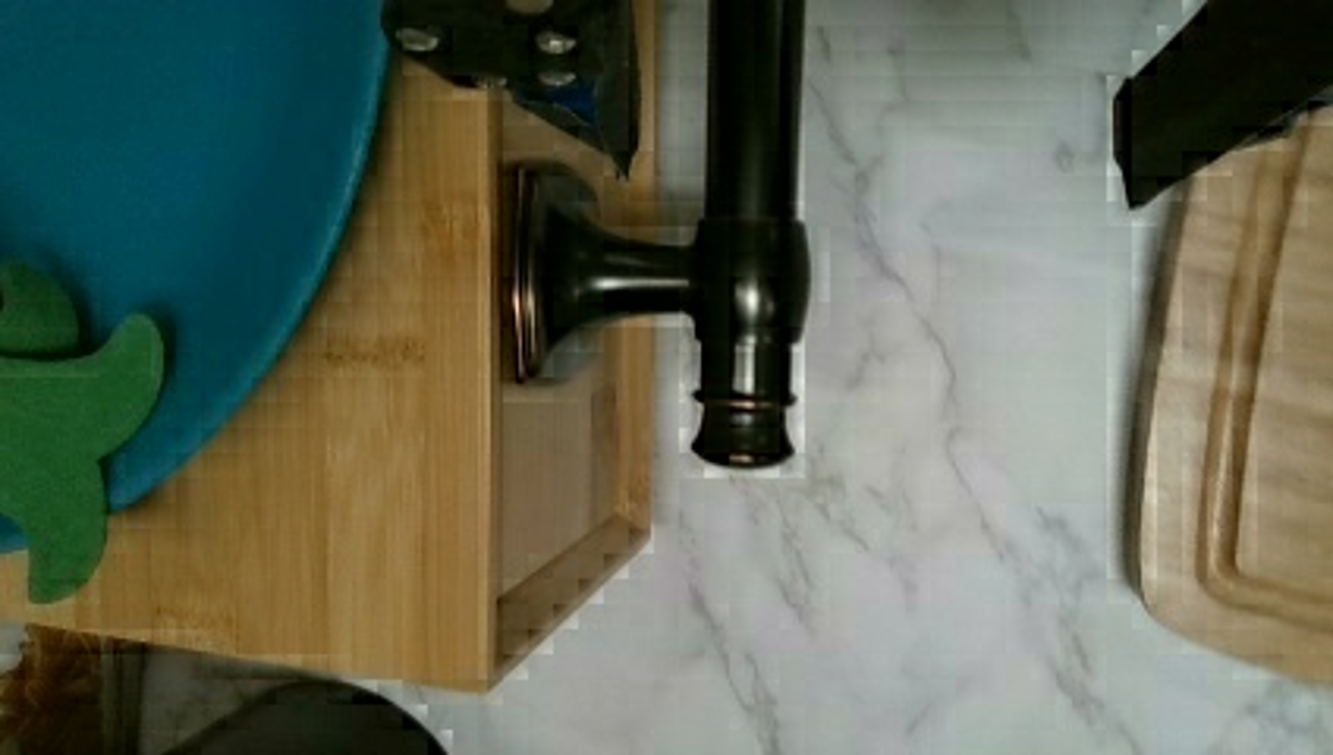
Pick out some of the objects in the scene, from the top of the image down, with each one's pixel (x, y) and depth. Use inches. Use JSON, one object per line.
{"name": "blue plate", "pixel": [190, 165], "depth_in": 7.8}
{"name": "green felt toy", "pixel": [61, 413], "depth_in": 7.2}
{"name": "wooden cutting board", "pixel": [1233, 435], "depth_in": 10.4}
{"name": "bamboo wooden box", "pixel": [388, 501], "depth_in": 7.8}

